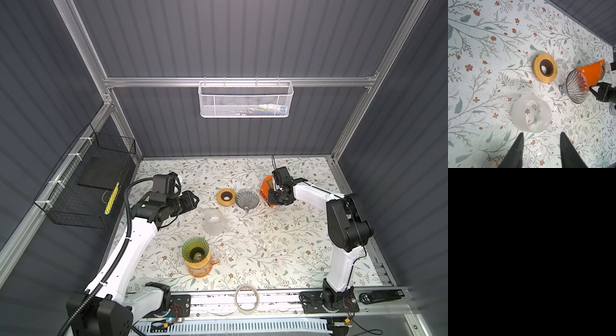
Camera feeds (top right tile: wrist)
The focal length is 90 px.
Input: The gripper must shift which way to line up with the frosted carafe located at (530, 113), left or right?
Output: left
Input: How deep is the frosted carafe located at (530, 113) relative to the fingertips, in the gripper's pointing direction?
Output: ~180 mm
